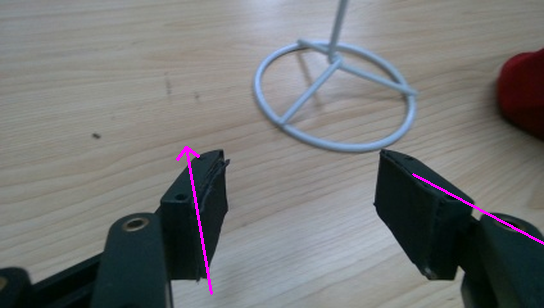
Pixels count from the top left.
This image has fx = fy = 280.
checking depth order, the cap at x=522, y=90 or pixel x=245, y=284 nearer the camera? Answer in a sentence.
Pixel x=245, y=284 sits closer.

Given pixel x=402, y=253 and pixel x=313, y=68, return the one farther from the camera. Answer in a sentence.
Pixel x=313, y=68 sits farther back.

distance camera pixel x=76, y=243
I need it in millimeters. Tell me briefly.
Roughly 149 millimeters.

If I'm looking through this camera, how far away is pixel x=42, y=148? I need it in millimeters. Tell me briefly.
Estimated at 185 millimeters.

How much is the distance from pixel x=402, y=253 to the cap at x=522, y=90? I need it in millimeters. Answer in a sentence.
I get 167 millimeters.

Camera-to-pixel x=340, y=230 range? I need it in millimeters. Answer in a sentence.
The depth is 164 millimeters.

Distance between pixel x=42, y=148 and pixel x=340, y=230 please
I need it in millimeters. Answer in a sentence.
It comes to 201 millimeters.

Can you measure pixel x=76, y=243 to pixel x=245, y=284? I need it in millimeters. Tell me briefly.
Roughly 94 millimeters in a straight line.

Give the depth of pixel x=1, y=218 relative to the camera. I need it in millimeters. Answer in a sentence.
Its depth is about 154 millimeters.

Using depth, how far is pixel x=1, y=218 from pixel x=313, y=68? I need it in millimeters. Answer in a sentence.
It comes to 245 millimeters.

